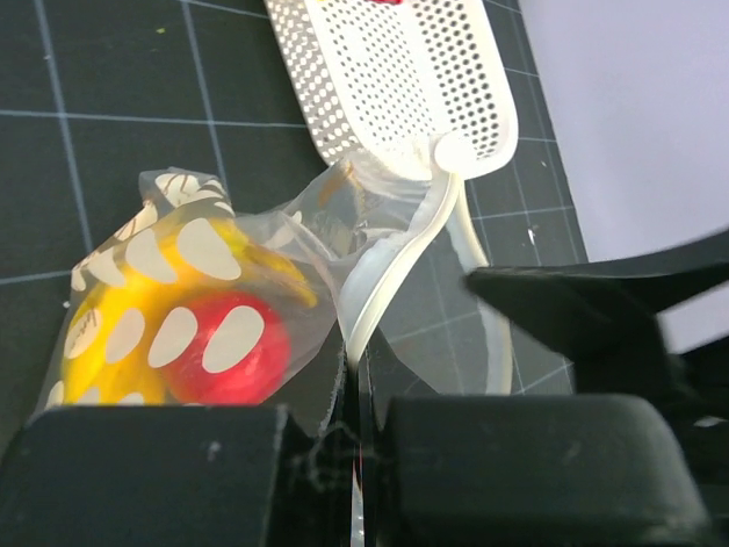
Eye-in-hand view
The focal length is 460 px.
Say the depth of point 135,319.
25.3 cm
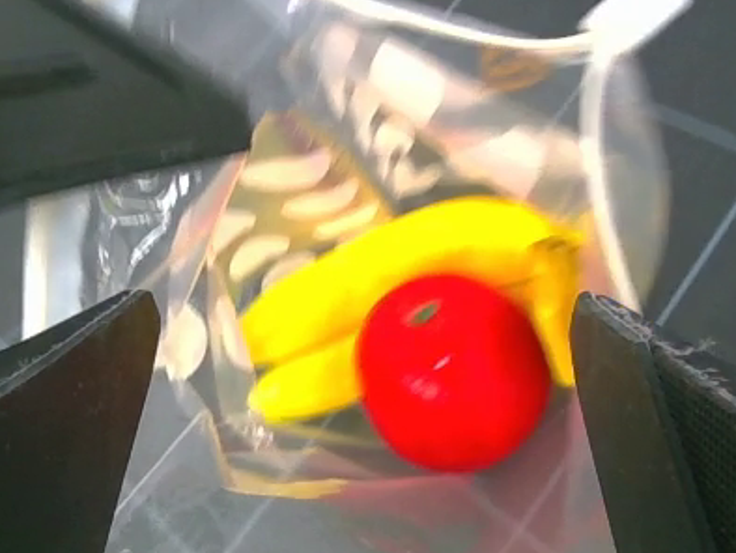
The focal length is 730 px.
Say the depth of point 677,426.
10.2 cm
